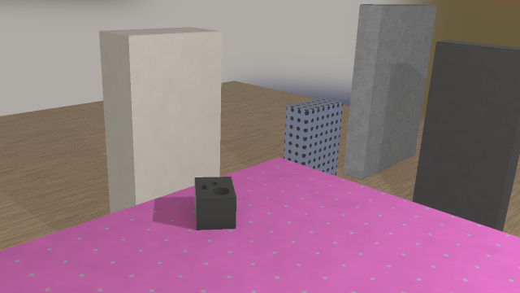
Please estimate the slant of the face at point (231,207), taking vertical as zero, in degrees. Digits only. 0
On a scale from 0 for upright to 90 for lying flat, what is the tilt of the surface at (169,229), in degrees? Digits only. 90
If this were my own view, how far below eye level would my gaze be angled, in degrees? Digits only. 18
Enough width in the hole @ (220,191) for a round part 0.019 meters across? Yes
